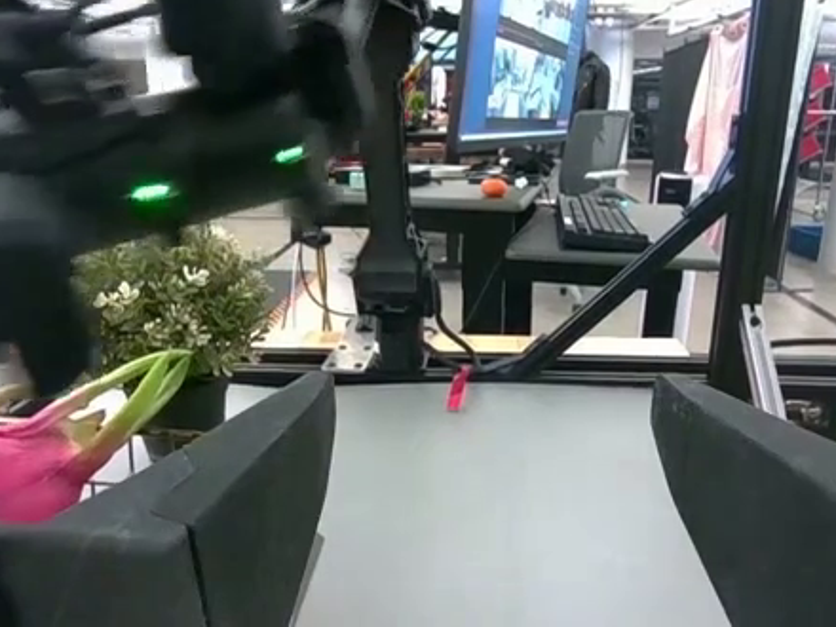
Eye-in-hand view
For alignment with the dragon fruit at (6, 474), how should the TCP move sideways and vertically in the tool frame? Report lengths in inches. Just the number. Positive means right and down. Answer: [-8.4, 4.8]
Tool tip moves 2 inches along its heading. Still short of the dragon fruit at (6, 474) afterwards? Answer: yes
